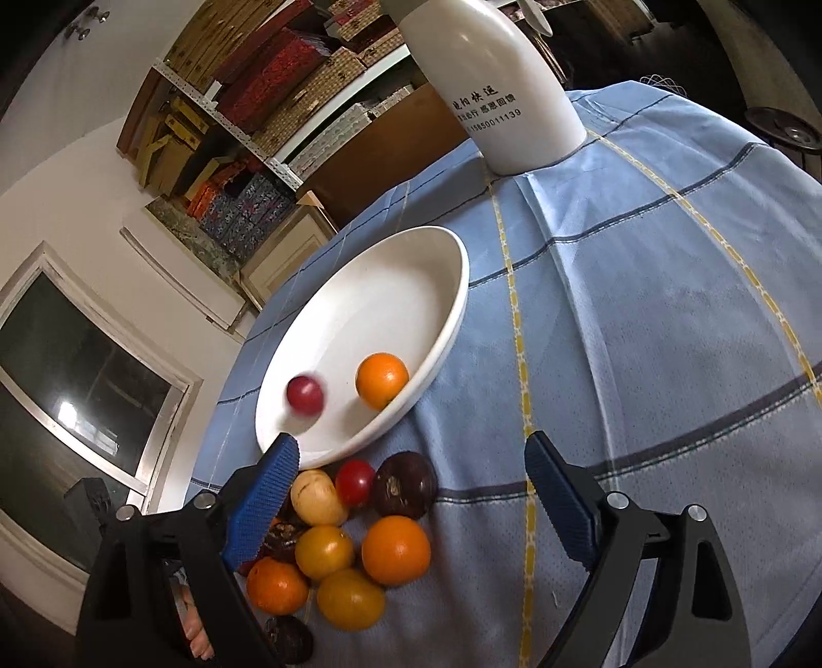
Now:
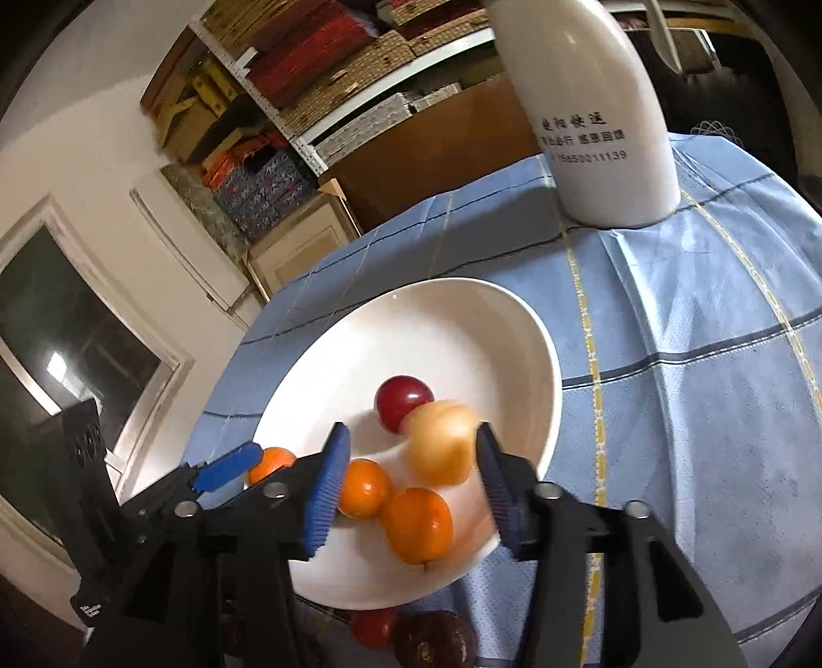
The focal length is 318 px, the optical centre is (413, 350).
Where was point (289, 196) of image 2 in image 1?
[271, 213]
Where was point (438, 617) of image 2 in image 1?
[402, 455]
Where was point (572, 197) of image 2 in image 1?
[490, 156]
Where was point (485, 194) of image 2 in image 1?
[435, 175]
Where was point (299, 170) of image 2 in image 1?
[277, 188]
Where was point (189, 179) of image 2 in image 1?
[175, 211]
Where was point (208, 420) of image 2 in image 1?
[221, 409]
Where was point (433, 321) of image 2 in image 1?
[392, 268]
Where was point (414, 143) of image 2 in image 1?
[377, 146]
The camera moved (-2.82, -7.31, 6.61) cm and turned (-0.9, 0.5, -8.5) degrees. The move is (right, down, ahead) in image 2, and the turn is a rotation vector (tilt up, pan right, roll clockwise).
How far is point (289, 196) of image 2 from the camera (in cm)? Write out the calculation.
Match in image 1: (271, 213)
Lens distortion: too large to triangulate
Depth ≈ 121.6 cm
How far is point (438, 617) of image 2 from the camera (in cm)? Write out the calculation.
Match in image 1: (402, 455)
Lens distortion: too large to triangulate
Depth ≈ 11.2 cm
